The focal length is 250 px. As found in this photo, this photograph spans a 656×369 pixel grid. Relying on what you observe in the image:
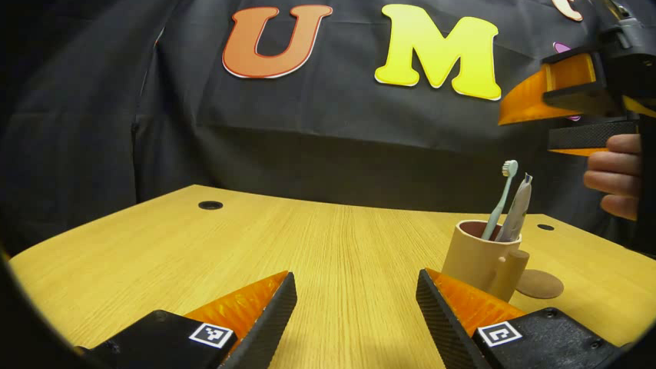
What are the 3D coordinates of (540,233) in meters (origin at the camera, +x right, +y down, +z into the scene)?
(0.470, 0.134, 0.389)

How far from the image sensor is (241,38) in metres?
0.523

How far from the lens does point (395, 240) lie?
37.6cm

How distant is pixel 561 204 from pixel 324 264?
78.3cm

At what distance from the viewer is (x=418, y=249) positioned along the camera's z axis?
0.342 m

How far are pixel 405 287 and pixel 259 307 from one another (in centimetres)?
18.6

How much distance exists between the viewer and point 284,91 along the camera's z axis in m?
0.536

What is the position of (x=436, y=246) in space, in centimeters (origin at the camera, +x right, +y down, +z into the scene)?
(17.1, 11.5, 35.5)

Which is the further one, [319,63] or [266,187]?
[266,187]

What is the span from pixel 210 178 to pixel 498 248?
651mm

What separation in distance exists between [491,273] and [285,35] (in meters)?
0.679

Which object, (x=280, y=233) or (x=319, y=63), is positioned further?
(x=319, y=63)

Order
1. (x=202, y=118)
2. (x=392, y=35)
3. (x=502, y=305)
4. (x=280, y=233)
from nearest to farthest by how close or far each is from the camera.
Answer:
(x=502, y=305), (x=280, y=233), (x=392, y=35), (x=202, y=118)

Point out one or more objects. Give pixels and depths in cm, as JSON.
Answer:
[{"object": "cup", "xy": [482, 262], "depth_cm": 17.2}, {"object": "coaster", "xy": [539, 284], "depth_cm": 19.9}, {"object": "toothpaste", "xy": [516, 207], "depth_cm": 16.5}, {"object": "desk", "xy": [301, 254], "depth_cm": 30.2}]

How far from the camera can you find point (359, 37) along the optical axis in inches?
19.55

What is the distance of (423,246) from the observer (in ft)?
1.166

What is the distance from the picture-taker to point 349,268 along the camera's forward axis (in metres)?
0.275

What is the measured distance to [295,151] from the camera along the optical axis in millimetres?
565
